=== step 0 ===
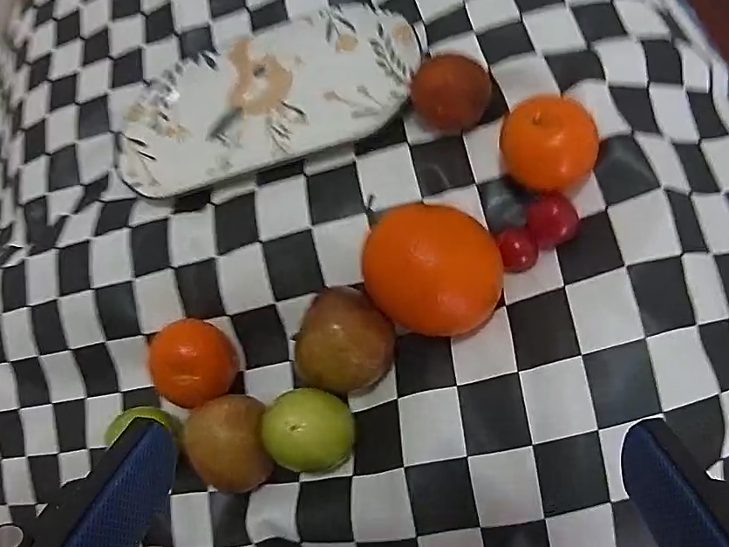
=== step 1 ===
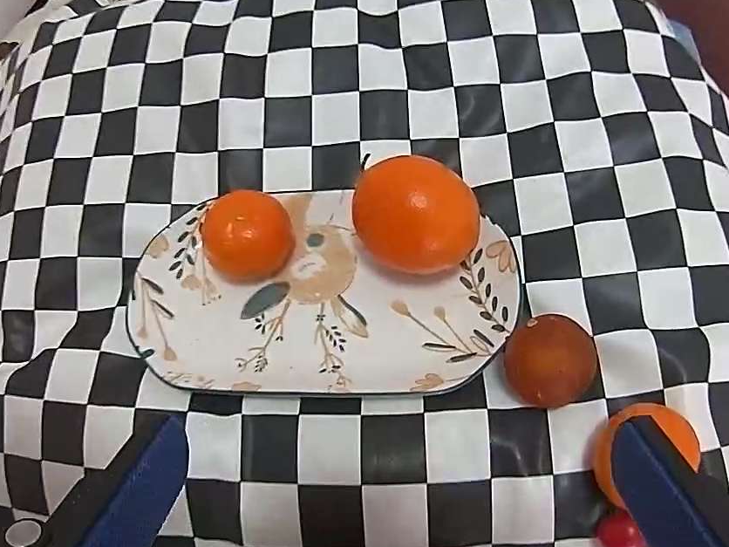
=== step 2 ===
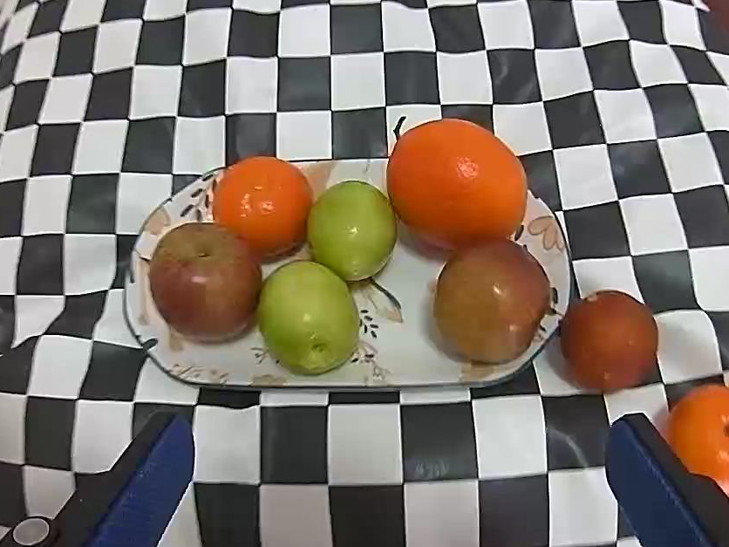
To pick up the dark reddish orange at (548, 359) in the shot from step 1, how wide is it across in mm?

56

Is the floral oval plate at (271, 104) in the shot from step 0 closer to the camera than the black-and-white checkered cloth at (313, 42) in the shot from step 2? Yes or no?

No.

